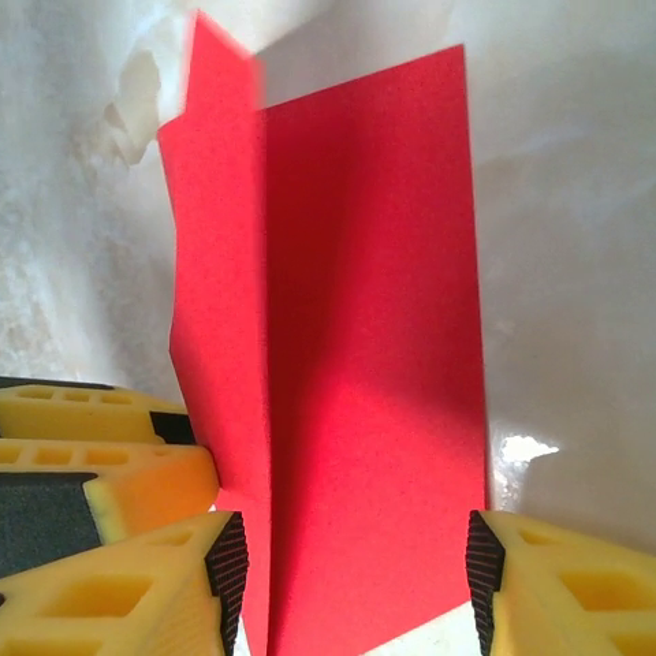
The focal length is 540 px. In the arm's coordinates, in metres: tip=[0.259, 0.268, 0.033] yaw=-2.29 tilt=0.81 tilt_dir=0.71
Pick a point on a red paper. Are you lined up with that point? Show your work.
Red paper: pixel (376, 390)
Going straight down, the gripper lands at: (437, 483)
Gap right in the picture ~ -0.016 m
Gap up in the picture ~ 0.015 m
Picture right, in the arm's axes = (cos(yaw), sin(yaw)) = (cos(-2.29), sin(-2.29)) = (-0.659, -0.752)
Picture up, in the arm's axes = (-sin(yaw), cos(yaw)) = (0.752, -0.659)
Move = gap right * picture right + gap up * picture up = -0.016 * (-0.659, -0.752) + 0.015 * (0.752, -0.659) = (0.022, 0.002) m
Goal = tip + move = (0.259, 0.268) + (0.022, 0.002) = (0.281, 0.270) m
Distance to move = sqrt(0.022**2 + 0.002**2) = 0.022 m
Lined up (within 0.02 m)? 0.022 >= 0.02, so no
